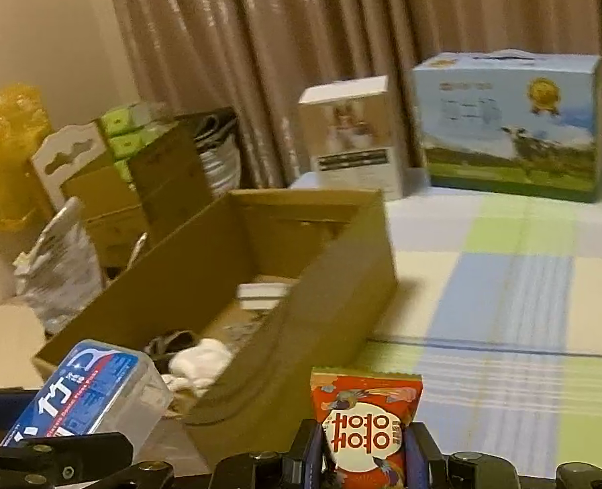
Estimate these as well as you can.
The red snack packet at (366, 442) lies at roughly 0.127 meters from the camera.
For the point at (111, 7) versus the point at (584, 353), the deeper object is the point at (111, 7).
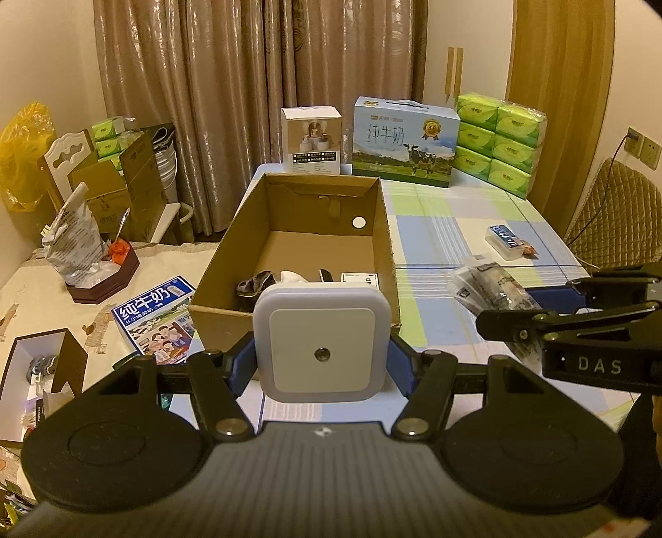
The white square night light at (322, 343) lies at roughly 0.136 meters from the camera.
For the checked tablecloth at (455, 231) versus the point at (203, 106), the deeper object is the point at (203, 106).
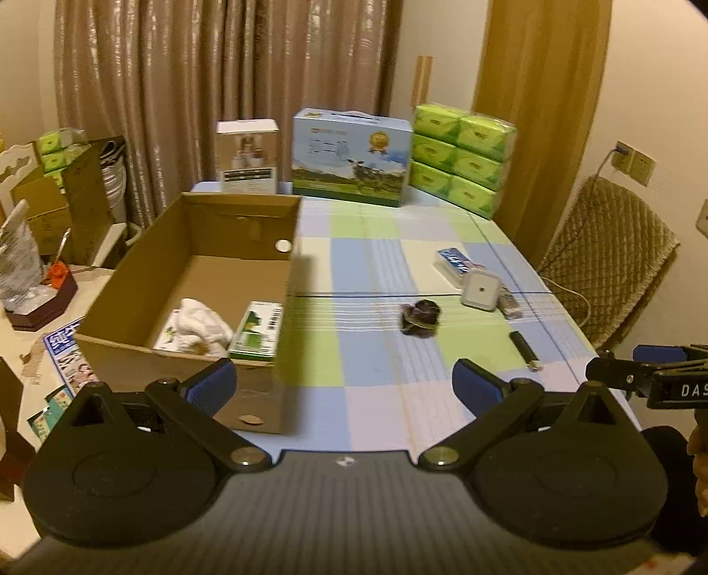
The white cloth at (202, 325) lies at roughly 0.365 meters from the camera.
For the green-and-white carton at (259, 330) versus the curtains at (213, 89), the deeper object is the curtains.
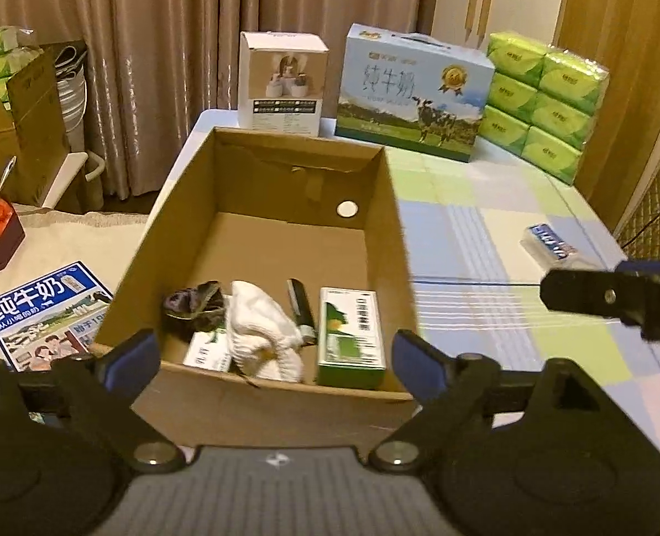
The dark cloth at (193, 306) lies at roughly 0.360 meters from the camera.
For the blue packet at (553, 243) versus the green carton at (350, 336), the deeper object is the blue packet.
